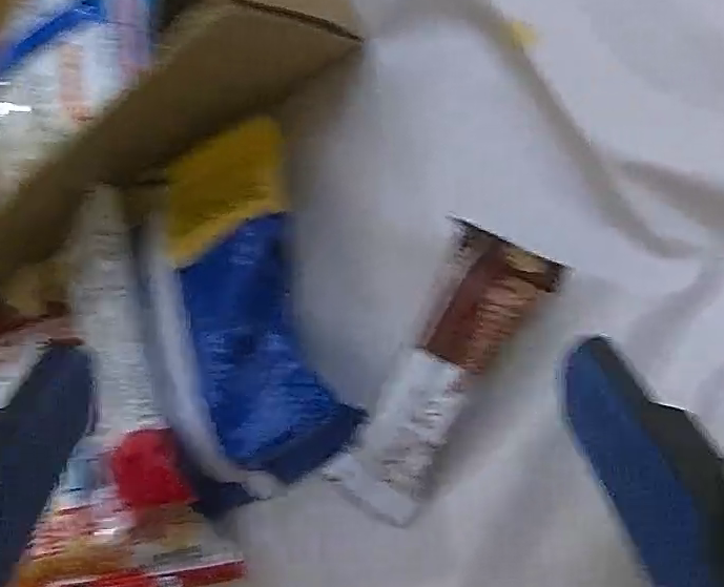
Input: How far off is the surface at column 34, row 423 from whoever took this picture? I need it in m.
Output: Somewhere near 0.090 metres.
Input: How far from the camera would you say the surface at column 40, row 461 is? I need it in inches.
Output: Its depth is about 3.6 inches.
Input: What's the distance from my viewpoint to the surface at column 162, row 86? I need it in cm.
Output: It's roughly 13.7 centimetres from the lens.
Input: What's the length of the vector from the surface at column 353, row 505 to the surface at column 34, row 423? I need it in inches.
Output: The distance is about 4.7 inches.
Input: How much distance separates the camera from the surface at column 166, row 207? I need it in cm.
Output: 19.7 centimetres or so.
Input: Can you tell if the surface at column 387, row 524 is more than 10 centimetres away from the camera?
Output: Yes.
